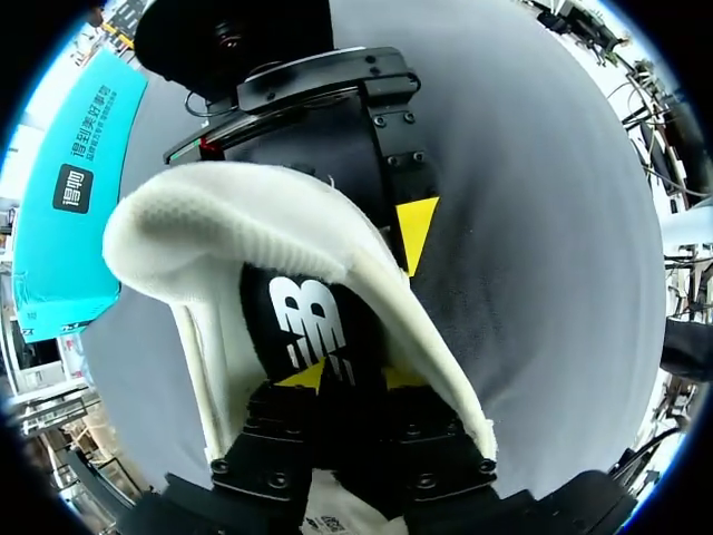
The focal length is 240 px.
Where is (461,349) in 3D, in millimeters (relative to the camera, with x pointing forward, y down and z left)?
(128, 46, -66)

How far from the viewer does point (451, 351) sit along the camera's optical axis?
12.9 centimetres

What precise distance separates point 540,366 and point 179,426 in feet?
1.090

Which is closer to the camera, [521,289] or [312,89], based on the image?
[312,89]

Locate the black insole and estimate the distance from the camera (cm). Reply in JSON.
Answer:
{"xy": [318, 336], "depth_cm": 10.7}

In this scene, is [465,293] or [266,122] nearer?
[266,122]

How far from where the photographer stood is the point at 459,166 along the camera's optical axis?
128mm

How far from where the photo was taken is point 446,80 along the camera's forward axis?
5.01 inches

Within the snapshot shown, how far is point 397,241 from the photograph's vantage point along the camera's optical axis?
0.111 m

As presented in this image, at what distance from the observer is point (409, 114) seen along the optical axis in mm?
87

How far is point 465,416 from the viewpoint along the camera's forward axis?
0.213ft

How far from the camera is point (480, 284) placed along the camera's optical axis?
127 millimetres

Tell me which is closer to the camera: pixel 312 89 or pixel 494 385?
pixel 312 89

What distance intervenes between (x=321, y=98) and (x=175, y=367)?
0.754ft

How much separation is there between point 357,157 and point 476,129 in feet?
0.290

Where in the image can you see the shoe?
(179,213)

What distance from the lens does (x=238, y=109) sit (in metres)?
0.087

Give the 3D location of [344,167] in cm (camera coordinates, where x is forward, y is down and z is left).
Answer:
(13.6, -6.5, 0.6)

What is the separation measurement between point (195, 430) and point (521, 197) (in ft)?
1.111
